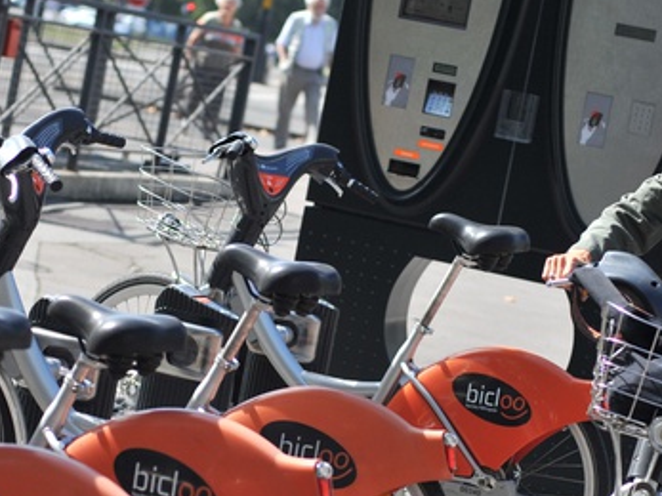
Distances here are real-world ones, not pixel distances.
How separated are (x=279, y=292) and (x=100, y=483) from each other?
1025 mm

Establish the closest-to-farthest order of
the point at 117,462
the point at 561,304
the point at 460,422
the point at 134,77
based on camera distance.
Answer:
the point at 117,462 < the point at 460,422 < the point at 561,304 < the point at 134,77

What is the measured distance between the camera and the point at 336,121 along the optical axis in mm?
7150

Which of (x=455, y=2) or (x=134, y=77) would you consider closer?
(x=455, y=2)

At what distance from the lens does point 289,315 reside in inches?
169

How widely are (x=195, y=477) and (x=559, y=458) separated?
6.91 feet

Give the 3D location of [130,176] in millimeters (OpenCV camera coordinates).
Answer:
(-1603, -572, 14984)

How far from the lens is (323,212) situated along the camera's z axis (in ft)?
23.0

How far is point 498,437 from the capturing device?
17.1 feet

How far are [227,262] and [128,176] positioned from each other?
10.3 meters

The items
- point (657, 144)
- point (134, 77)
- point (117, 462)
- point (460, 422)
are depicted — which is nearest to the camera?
point (117, 462)

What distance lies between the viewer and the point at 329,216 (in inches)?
276

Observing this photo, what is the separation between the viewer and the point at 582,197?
7.03 m

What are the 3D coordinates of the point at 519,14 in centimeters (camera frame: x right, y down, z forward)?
(69, -86, 692)

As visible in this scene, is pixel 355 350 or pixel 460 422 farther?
pixel 355 350

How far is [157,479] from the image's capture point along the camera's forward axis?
3.71 metres

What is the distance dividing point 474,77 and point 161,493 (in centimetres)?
364

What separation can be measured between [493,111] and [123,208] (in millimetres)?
7567

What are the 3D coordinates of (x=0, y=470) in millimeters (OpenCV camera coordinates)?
(-559, 377, 3159)

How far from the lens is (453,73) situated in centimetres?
708

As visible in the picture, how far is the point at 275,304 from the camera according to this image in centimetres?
418

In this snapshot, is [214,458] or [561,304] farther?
[561,304]

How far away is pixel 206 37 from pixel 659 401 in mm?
13796
